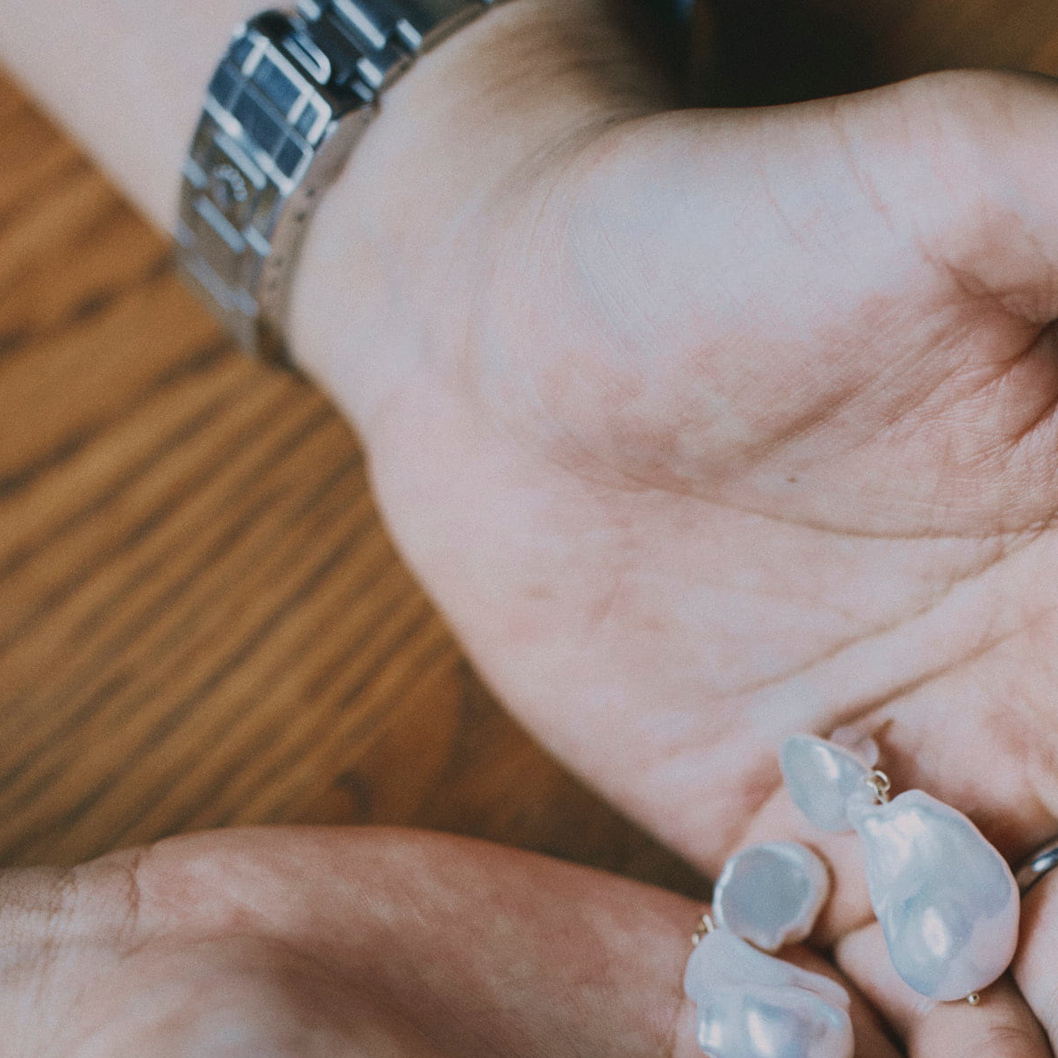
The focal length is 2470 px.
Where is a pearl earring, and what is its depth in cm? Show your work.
Location: (914, 868)
Opposite edges: (807, 735), (999, 975)
Apparent span = √((999 − 807)² + (975 − 735)²) = 307 px
Actual span ≈ 3.0 cm
Depth = focal length × actual span ÷ apparent span = 2470 × 3.0 ÷ 307 = 24.1 cm
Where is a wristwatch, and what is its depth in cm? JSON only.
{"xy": [369, 45], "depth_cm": 29.9}
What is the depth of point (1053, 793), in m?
0.253
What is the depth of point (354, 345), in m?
0.298
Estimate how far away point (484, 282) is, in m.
0.278
